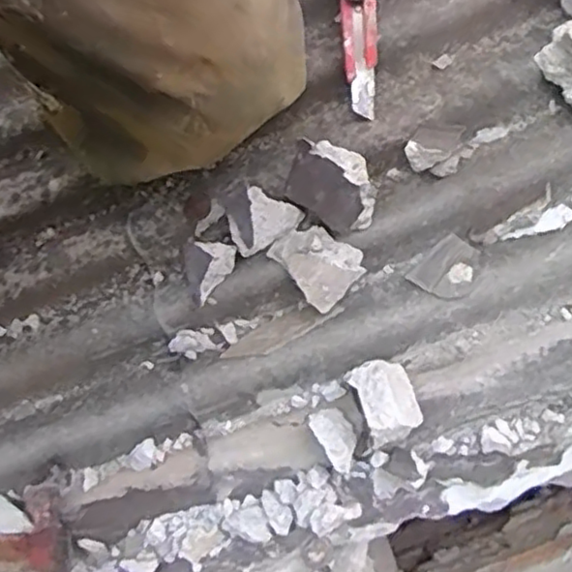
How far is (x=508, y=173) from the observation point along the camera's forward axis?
0.540 meters

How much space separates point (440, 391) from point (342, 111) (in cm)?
24.9

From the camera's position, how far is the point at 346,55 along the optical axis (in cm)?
55.8

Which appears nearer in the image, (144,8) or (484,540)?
(144,8)

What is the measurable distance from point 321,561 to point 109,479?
0.204 meters

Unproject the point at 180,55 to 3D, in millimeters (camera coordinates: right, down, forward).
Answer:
(-73, -161, 454)

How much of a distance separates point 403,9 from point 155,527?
495 millimetres

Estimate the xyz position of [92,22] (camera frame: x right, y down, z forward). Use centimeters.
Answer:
(-12.9, -17.6, 43.3)

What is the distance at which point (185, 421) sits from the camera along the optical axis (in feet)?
2.028

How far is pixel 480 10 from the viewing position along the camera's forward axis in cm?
55.0

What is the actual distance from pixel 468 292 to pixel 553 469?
0.145 metres

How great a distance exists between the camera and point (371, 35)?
1.814 feet

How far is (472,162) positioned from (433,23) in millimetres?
123

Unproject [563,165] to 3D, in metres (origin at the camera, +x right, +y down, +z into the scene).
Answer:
(0.220, -0.097, 0.533)

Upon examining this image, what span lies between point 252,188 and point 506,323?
9.31 inches

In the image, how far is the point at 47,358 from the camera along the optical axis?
637mm

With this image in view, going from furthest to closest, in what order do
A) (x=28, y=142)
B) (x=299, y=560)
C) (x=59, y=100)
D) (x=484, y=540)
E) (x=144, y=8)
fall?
1. (x=484, y=540)
2. (x=28, y=142)
3. (x=299, y=560)
4. (x=59, y=100)
5. (x=144, y=8)

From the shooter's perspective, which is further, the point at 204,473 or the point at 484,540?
the point at 484,540

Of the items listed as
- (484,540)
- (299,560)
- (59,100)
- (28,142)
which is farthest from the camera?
(484,540)

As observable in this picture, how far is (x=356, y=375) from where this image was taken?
54.0cm

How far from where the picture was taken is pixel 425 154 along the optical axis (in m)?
0.542

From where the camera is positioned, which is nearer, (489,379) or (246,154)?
(489,379)

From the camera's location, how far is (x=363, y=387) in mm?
533
